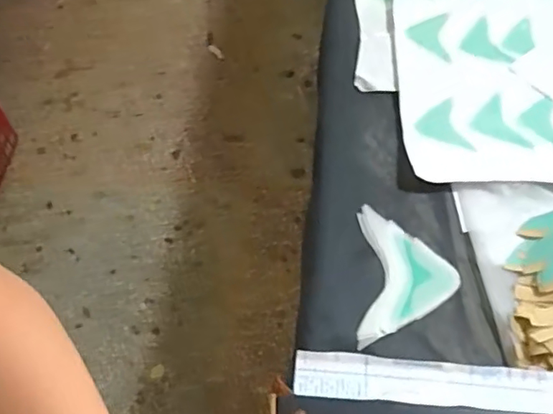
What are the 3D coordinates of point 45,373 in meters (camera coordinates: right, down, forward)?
(-0.137, 0.099, 0.307)

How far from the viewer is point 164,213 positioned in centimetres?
167.0

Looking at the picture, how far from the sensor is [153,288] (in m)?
1.527

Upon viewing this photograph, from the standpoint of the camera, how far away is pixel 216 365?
55.33 inches

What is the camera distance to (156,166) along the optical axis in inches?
69.62

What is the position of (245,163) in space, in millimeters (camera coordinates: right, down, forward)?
(-104, -145, 1742)

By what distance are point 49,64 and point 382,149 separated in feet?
5.684

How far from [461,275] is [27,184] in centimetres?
154.5

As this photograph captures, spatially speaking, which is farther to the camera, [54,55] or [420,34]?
[54,55]

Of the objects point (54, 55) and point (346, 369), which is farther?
point (54, 55)

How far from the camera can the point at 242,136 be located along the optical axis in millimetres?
1815

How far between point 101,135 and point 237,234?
67.5 cm

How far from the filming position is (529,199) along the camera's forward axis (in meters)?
0.716

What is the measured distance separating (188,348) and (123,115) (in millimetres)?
912

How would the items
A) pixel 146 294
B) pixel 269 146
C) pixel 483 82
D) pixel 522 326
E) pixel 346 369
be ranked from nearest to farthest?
pixel 346 369 < pixel 522 326 < pixel 483 82 < pixel 146 294 < pixel 269 146

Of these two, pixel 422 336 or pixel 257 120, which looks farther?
pixel 257 120

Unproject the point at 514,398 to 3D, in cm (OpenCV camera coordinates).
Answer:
(22.4, 18.0, 48.8)

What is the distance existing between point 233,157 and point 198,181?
14.8 cm

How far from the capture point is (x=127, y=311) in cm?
149.6

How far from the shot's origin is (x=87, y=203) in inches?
67.01

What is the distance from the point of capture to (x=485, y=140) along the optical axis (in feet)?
2.565

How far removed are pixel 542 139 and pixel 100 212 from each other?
1.340m

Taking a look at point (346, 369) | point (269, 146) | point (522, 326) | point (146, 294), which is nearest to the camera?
point (346, 369)
